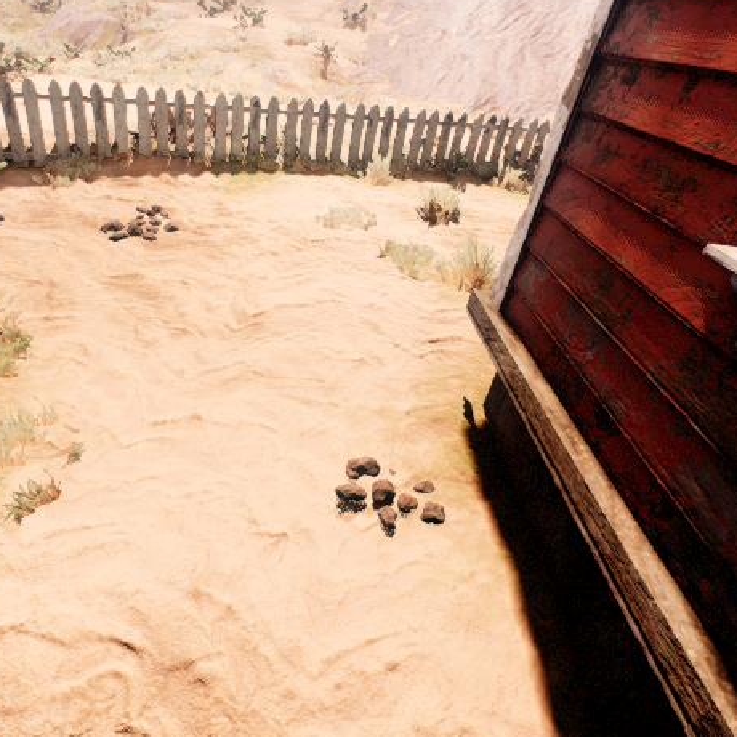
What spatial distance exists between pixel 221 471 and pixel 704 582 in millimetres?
2153

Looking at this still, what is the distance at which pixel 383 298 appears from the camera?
429 centimetres

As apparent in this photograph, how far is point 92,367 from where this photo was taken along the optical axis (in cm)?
329

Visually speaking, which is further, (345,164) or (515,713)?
(345,164)

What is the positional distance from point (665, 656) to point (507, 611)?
2.89 feet

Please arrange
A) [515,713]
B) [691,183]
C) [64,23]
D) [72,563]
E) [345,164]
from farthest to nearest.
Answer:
[64,23], [345,164], [72,563], [515,713], [691,183]

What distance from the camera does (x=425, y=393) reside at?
3352mm

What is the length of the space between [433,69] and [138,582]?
14868mm

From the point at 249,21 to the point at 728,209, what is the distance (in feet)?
54.0

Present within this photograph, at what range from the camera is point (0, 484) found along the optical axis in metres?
2.32

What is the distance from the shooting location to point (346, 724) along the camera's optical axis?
2.00m

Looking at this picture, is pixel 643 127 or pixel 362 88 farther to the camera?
pixel 362 88

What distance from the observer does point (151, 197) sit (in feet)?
19.0

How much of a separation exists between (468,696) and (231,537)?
1204mm

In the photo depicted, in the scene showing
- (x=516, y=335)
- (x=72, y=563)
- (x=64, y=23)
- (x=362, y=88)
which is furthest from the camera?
(x=64, y=23)

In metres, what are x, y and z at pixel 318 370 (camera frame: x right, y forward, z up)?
(-0.36, 3.50, -0.01)

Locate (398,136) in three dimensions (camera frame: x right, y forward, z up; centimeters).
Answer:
(42, 770, 354)

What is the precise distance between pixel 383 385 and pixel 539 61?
13.3 meters

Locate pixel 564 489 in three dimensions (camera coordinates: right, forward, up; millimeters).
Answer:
(708, 2015, -436)

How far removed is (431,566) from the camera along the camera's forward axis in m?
2.47

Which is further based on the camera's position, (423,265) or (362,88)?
(362,88)

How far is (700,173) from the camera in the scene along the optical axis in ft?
5.41

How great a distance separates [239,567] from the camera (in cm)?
237
